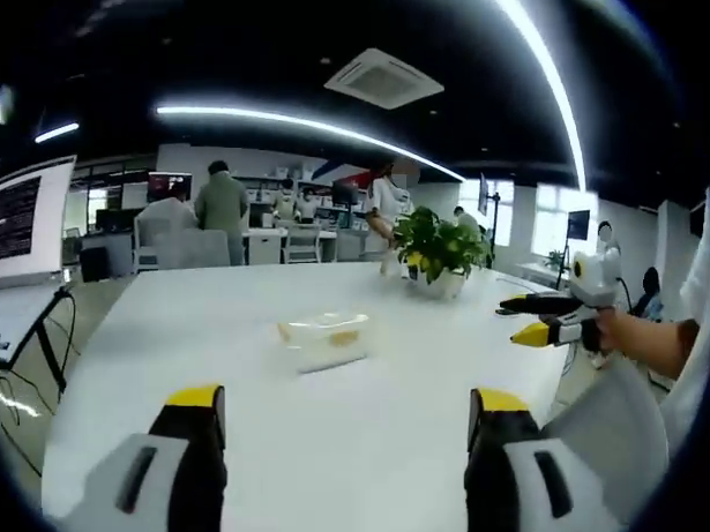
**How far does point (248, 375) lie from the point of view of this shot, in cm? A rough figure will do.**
34 centimetres

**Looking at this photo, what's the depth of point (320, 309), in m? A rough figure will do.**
0.67 metres

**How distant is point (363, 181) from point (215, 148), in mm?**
3950 millimetres

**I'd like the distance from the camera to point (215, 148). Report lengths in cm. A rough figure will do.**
453 centimetres

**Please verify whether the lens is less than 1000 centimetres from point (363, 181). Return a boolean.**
True

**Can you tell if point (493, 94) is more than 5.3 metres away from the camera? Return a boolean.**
False

